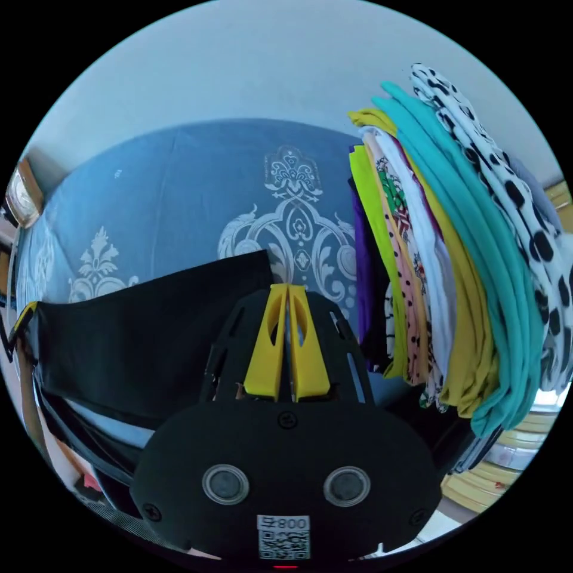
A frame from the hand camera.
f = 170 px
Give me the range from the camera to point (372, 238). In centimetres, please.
25.2 cm

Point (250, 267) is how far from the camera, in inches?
11.0 in

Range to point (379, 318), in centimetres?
23.3 cm

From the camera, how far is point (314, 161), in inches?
12.9 in

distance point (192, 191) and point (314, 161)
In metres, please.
0.283 m

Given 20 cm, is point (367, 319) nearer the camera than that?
no

